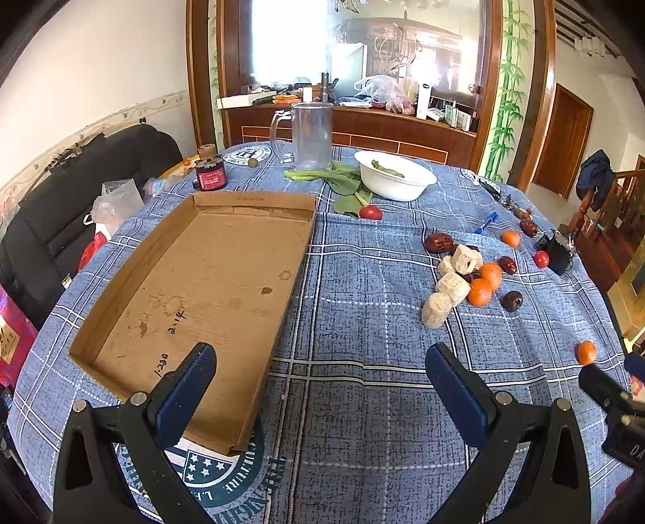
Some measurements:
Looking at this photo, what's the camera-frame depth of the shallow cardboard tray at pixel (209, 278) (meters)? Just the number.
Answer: 0.260
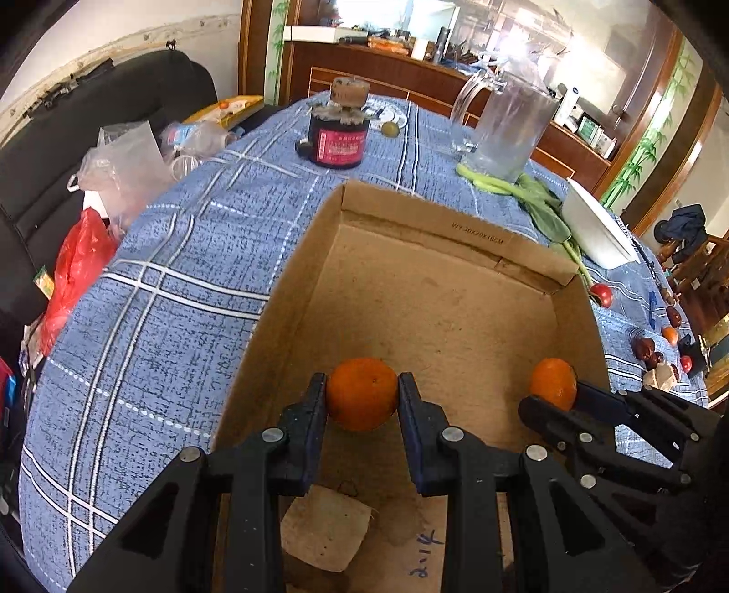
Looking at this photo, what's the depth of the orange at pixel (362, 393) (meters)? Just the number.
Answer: 0.104
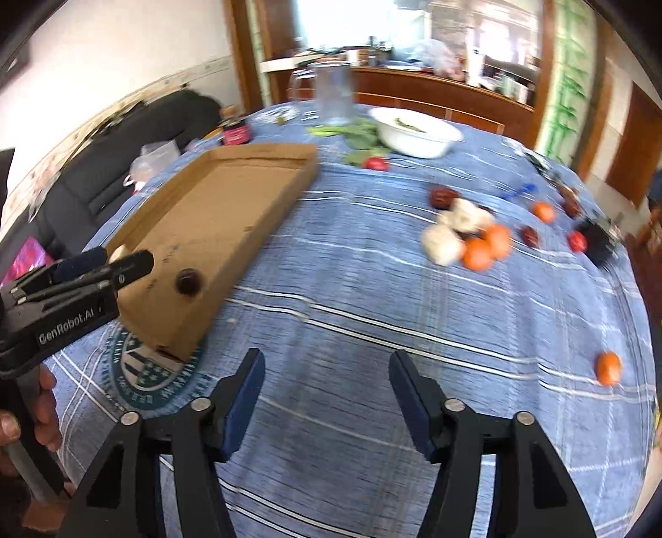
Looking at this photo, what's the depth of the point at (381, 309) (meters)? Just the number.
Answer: 0.204
